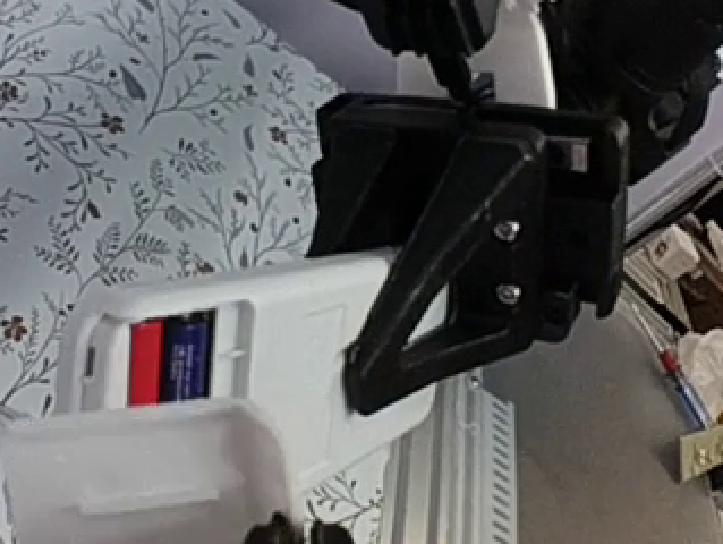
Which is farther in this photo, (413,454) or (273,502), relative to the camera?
(413,454)

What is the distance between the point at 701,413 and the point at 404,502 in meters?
0.573

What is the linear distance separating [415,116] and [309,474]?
0.110 m

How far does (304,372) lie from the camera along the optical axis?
0.520 ft

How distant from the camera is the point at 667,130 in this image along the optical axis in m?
0.323

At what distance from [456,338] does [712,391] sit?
0.822m

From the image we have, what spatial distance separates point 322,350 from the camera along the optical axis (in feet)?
0.538

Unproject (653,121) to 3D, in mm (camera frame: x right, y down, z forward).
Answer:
(127, -62, 313)

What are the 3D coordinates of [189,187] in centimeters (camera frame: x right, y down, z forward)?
(-11.4, -5.5, 50.0)

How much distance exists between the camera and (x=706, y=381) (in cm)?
90.5

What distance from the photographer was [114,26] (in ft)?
1.758

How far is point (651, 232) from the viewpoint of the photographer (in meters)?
0.872

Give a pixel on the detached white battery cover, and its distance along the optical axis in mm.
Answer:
(146,522), 89 mm

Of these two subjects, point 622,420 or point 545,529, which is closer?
point 545,529

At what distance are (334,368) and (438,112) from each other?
9.4 centimetres

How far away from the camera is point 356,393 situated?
0.571 feet

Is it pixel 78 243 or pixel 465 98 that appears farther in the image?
pixel 78 243

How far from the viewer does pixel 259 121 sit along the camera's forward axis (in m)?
0.601
